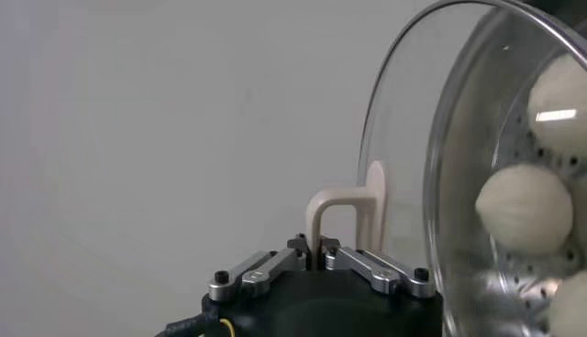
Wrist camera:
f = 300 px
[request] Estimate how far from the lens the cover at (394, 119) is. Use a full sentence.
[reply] The camera sees the cover at (394, 119) at a depth of 49.1 cm.
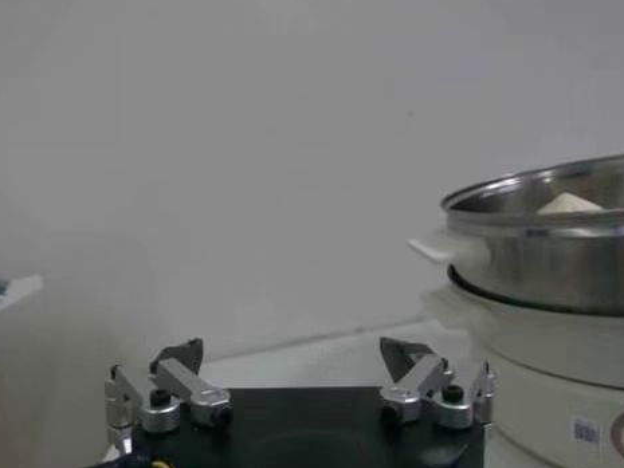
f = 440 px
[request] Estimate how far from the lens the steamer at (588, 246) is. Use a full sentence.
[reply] The camera sees the steamer at (588, 246) at a depth of 31.0 cm.
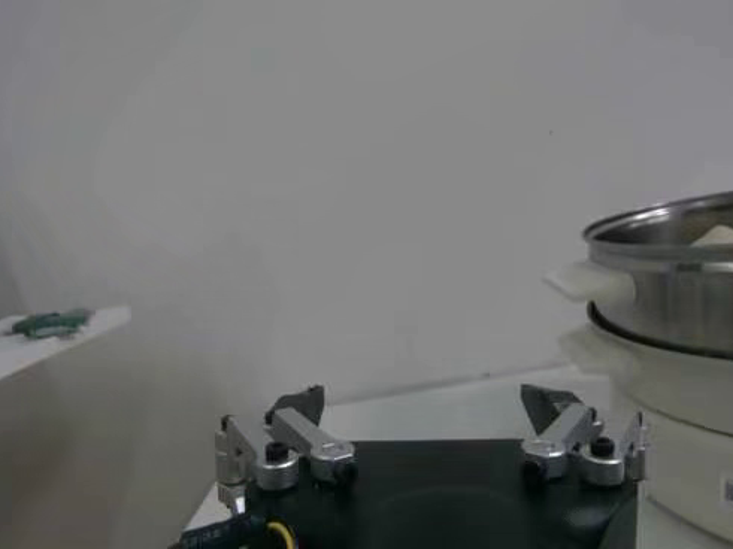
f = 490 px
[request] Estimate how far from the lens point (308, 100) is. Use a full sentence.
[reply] The camera sees point (308, 100) at a depth of 67.6 cm.
